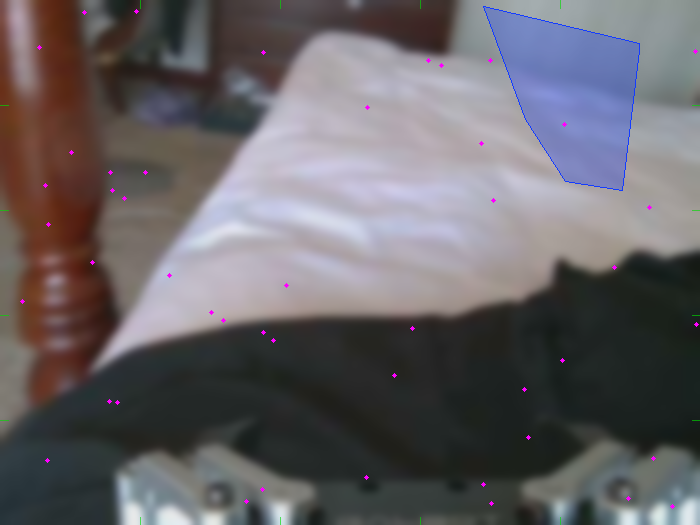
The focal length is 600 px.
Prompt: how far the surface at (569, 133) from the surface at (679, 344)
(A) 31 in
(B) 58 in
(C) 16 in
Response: A

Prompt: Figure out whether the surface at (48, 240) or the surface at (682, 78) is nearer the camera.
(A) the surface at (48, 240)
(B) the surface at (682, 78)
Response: A

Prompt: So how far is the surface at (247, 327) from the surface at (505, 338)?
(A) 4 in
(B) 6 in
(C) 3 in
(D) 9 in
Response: B

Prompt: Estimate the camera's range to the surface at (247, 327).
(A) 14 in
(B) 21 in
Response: A

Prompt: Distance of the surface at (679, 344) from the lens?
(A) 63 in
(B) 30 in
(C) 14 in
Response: C

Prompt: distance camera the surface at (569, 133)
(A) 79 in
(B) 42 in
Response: B

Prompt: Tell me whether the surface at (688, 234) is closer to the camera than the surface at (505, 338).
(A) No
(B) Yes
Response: A

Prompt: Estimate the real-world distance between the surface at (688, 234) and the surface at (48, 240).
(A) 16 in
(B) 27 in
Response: B

